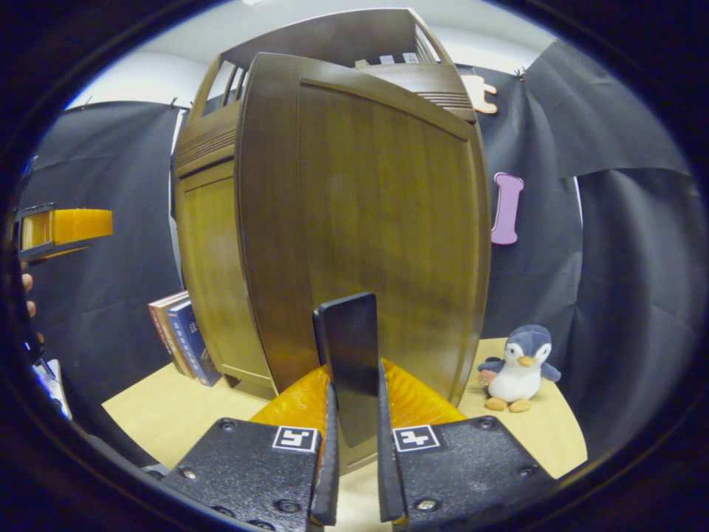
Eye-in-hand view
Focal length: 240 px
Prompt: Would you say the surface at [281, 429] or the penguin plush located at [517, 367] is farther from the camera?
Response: The penguin plush located at [517, 367].

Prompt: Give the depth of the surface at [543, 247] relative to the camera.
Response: 73.9cm.

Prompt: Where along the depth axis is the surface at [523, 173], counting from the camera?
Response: 70.1cm.

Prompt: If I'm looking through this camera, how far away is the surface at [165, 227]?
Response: 73.9cm.

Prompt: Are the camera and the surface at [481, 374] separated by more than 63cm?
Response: No.

